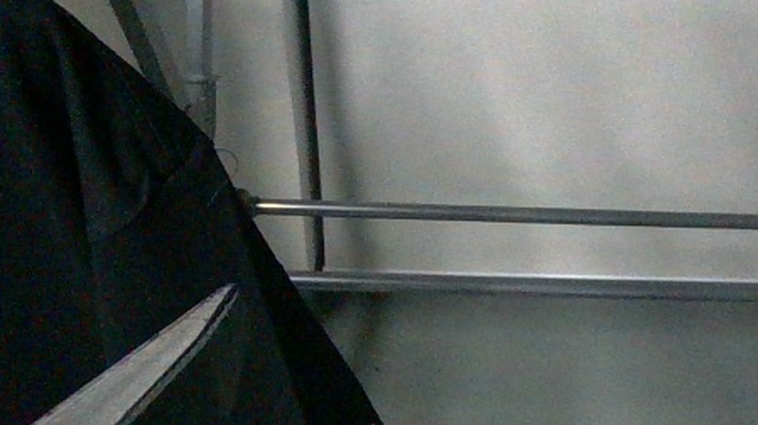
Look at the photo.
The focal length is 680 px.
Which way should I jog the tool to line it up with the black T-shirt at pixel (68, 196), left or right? Left
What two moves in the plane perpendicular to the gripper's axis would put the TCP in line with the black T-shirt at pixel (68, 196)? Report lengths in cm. 17 cm to the left, 8 cm down
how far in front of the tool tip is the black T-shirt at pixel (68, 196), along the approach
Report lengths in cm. 16 cm
